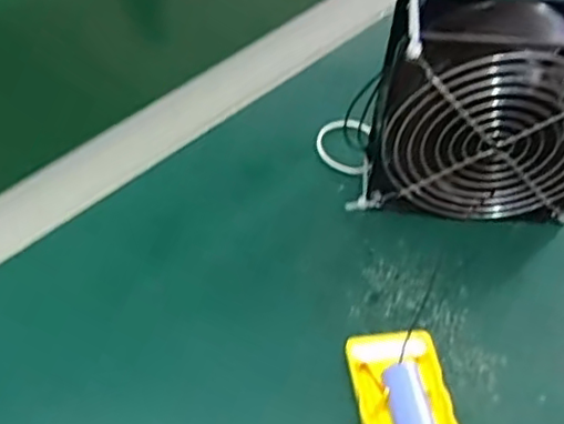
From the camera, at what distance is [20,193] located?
420 millimetres

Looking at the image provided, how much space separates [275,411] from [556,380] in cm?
14.3

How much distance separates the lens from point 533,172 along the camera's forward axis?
1.247ft

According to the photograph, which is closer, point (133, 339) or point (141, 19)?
point (133, 339)

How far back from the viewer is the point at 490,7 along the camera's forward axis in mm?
347

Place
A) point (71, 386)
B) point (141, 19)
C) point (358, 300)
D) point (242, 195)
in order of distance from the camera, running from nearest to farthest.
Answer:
point (71, 386) < point (358, 300) < point (242, 195) < point (141, 19)

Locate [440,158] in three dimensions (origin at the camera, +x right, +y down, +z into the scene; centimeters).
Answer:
(8.4, -2.8, 37.7)

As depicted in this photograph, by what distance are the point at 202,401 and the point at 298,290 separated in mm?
83

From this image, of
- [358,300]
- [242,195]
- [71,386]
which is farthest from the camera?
[242,195]

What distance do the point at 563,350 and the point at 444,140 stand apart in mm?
125

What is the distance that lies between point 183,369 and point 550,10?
0.814 ft

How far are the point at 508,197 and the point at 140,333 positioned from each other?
21.7 centimetres

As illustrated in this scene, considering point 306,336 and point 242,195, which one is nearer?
point 306,336

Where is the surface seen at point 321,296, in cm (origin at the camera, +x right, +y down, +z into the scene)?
(2.2, 4.7, 38.0)

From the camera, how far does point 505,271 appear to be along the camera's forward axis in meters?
0.393

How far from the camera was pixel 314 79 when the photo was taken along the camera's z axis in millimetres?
492

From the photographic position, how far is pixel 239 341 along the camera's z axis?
36.2 cm

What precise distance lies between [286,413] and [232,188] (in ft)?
0.471

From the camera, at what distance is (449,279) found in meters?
0.389

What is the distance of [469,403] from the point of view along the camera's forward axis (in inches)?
13.44

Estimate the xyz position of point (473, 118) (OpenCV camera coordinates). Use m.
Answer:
(0.095, -0.046, 0.353)

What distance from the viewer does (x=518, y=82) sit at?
0.337 meters

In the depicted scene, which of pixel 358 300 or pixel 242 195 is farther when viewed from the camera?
pixel 242 195
